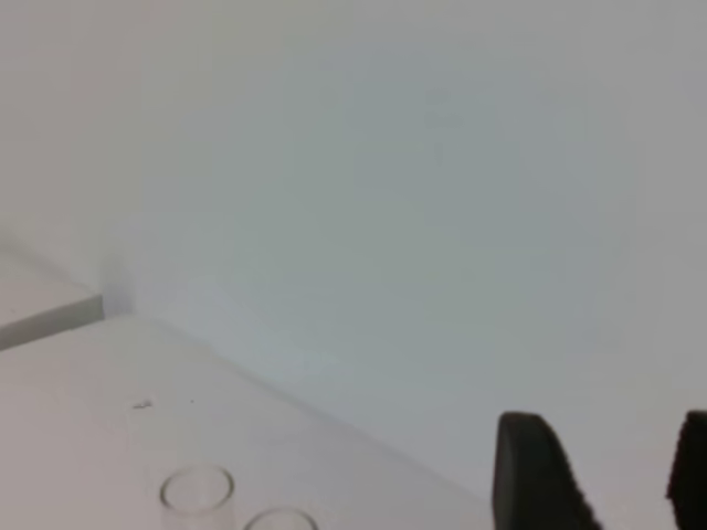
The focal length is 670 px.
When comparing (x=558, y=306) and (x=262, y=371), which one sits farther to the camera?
(x=262, y=371)

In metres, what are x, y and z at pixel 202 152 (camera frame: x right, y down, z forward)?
(-0.102, -0.097, 0.496)

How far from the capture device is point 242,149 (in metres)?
0.469

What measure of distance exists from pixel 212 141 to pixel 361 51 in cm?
15.0

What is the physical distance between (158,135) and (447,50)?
0.259m

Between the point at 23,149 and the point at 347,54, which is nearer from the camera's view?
the point at 347,54

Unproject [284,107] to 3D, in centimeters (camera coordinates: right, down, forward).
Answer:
(-3.7, -11.4, 43.3)

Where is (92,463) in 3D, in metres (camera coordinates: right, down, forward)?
(-0.162, 0.116, 0.440)

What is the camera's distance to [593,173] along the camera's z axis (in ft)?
1.055

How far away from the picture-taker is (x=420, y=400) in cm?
43.6

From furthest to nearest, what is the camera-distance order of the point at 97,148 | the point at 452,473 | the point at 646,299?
the point at 97,148, the point at 452,473, the point at 646,299

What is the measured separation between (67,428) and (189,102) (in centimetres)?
24.6

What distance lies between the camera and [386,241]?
412 mm

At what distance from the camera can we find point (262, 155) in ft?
1.505

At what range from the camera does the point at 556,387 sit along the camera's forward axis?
369 millimetres

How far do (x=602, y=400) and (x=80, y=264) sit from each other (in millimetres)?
497

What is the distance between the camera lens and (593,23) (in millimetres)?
304

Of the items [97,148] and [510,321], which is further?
[97,148]

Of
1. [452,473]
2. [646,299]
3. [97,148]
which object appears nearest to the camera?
[646,299]

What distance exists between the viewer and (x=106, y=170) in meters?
0.580

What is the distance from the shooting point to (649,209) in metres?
0.311

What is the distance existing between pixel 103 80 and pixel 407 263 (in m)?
0.303

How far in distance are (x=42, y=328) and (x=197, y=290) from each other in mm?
164
